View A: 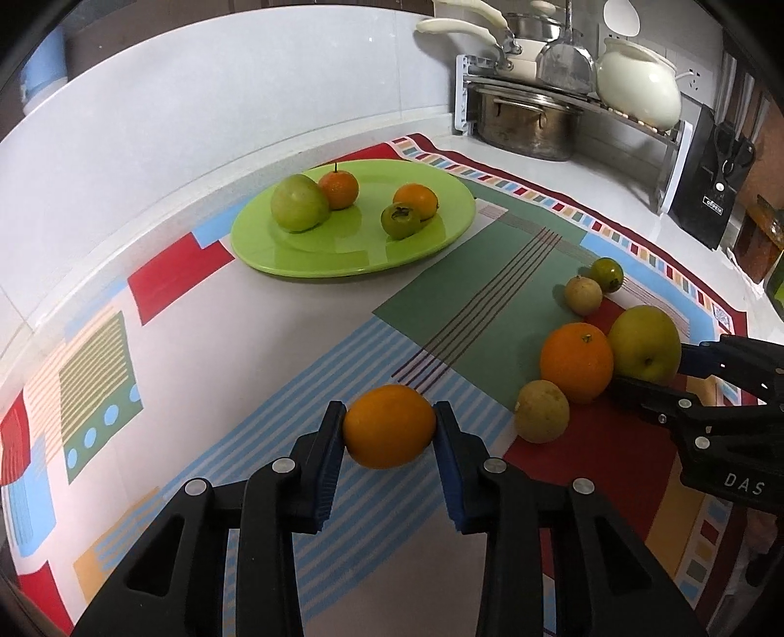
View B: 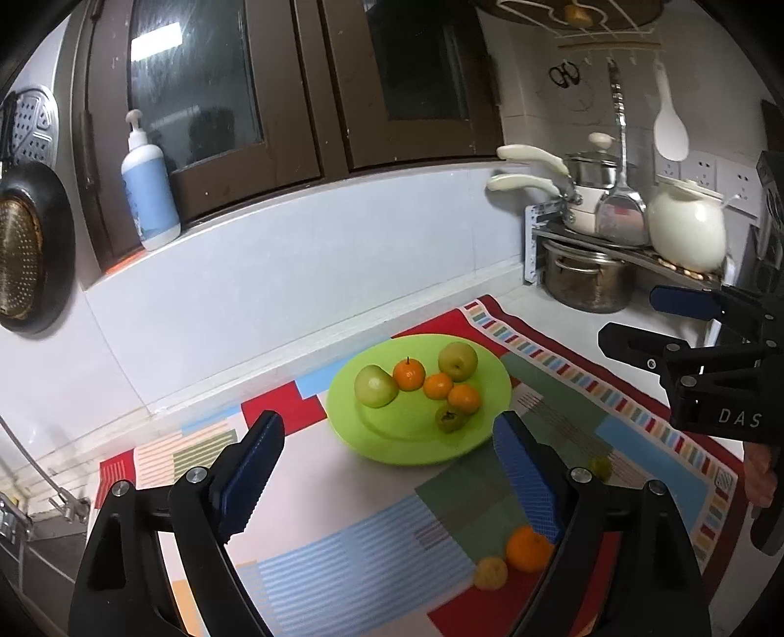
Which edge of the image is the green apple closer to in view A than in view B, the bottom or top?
top
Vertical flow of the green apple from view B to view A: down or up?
up
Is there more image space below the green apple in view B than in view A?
no
